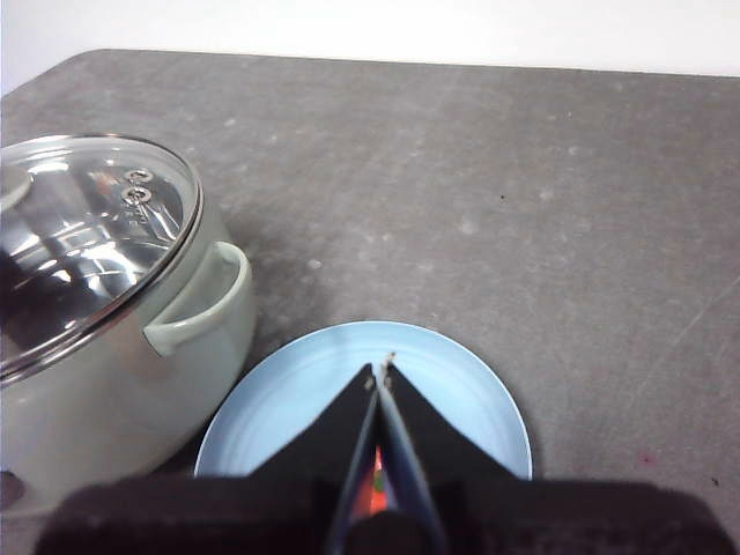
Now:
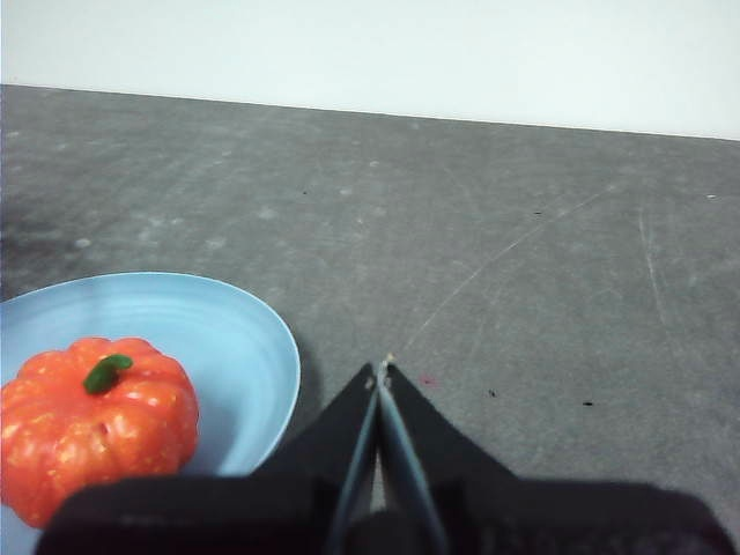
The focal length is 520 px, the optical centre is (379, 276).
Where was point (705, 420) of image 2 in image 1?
out of view
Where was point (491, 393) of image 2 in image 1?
[714, 481]
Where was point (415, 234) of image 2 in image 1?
[626, 258]
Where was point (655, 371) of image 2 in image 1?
out of view
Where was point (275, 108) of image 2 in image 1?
[461, 67]
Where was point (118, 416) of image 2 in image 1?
hidden
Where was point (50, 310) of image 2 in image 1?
[309, 354]
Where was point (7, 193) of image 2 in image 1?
[242, 200]
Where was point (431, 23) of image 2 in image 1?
out of view
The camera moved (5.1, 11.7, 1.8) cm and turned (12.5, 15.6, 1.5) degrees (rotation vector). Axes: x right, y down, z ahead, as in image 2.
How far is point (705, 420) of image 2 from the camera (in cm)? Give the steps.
Match in image 1: out of view, so can't triangulate
Depth by eye ≈ 28.7 cm
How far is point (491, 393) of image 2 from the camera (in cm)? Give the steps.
Match in image 1: (714, 481)
Lens distortion: small
With the camera's turn undone = (714, 481) rotated by (-12.5, -15.6, -1.5) degrees = (570, 581)
Parallax in y = 581 - 393 = 188 px
Pixels from centre = 581 - 276 = 305 px
Depth = (focal length * move down - pixels from centre * move ahead) / parallax = (520 * 11.7 - 305 * 1.8) / 188 = (6084 - 549) / 188 = 5535 / 188 = 29.4 cm
